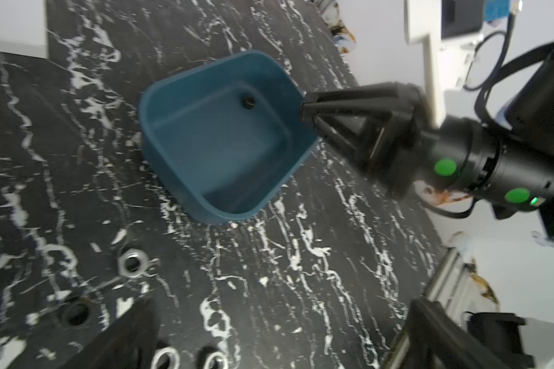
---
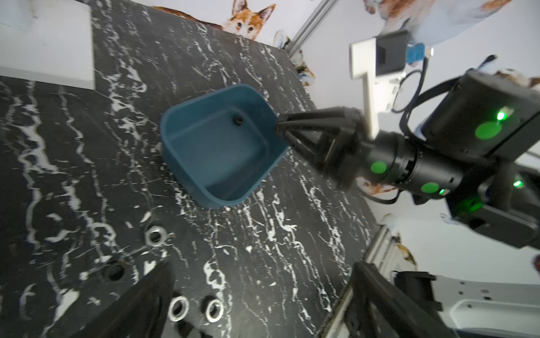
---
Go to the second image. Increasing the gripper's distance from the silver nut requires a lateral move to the right.
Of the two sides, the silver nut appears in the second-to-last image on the left.
